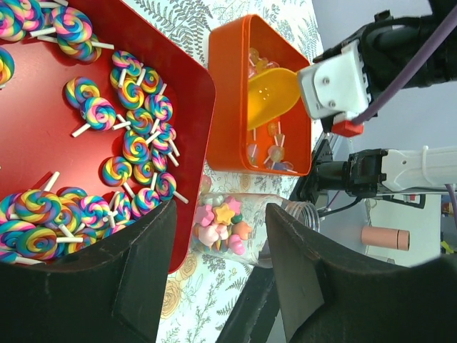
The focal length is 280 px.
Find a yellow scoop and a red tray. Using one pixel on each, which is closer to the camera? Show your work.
Yellow scoop: at (273, 91), depth: about 36.6 cm
Red tray: at (38, 121), depth: about 20.0 cm
Compare the depths: 20.0 < 36.6
Answer: red tray
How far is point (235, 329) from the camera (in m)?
0.386
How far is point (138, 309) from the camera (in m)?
0.087
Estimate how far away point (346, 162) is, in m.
0.567
